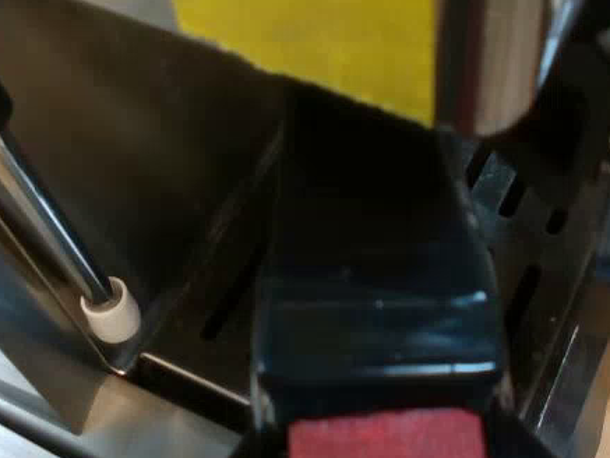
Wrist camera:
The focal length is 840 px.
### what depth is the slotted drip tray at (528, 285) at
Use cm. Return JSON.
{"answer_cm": 25.3}

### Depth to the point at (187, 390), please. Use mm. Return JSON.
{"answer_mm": 244}

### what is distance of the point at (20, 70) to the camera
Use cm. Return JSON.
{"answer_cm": 17.8}

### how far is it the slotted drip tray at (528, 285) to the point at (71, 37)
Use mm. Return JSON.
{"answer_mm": 146}

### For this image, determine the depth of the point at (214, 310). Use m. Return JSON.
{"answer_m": 0.257}

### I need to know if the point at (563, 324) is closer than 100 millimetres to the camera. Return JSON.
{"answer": false}

